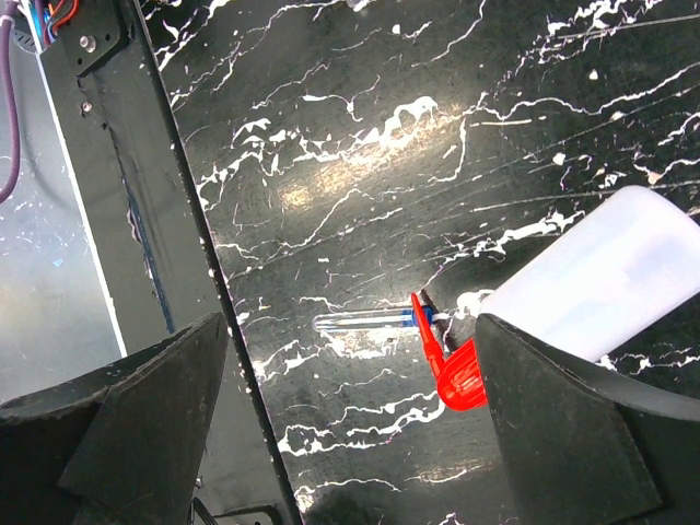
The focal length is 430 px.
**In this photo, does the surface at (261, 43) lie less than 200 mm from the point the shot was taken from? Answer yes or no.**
No

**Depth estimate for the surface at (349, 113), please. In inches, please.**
About 11.8 in

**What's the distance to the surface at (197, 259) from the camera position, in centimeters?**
About 35.5 cm

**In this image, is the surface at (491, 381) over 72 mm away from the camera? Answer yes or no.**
Yes

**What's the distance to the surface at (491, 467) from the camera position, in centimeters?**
About 27.2 cm

